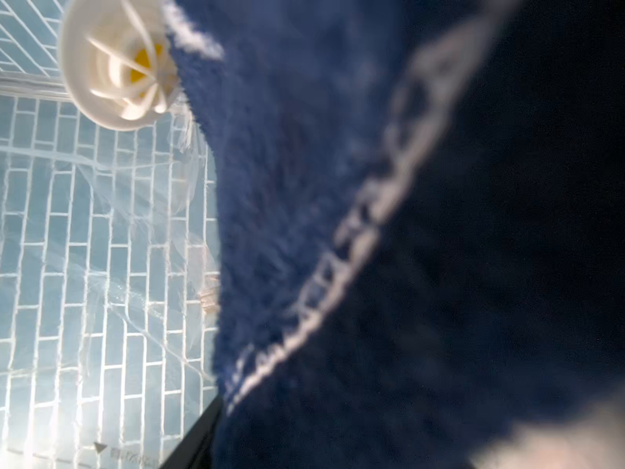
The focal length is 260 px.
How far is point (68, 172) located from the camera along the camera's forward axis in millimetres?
571

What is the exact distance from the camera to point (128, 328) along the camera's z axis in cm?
56.3

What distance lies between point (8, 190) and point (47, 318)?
267 millimetres

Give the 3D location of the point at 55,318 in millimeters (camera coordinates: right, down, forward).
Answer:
(-541, 165, 529)

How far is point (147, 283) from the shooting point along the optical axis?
58.5 cm

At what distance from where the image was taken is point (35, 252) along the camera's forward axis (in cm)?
53.5

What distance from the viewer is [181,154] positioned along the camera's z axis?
64.4 cm

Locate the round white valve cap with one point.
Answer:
(116, 61)

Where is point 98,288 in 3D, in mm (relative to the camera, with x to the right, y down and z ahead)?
(-472, 111, 558)

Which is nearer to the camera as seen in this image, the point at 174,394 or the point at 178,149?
the point at 174,394

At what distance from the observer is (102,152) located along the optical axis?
59.6cm

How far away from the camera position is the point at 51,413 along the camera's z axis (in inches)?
19.97

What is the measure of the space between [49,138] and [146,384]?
0.553m

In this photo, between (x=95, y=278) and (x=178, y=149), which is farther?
(x=178, y=149)

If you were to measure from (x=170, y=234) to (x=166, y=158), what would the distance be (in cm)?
17.4

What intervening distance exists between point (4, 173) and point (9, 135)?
8.1cm

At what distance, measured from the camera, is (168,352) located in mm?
578
